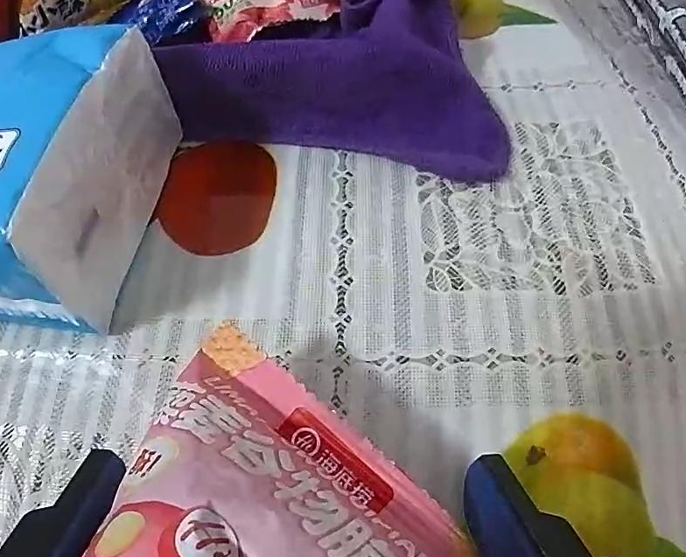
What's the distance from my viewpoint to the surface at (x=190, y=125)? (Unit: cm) 18.3 centimetres
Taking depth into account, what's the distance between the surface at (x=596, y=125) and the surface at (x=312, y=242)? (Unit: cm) 12.1 centimetres
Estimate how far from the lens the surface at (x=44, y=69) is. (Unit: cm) 12.6 centimetres
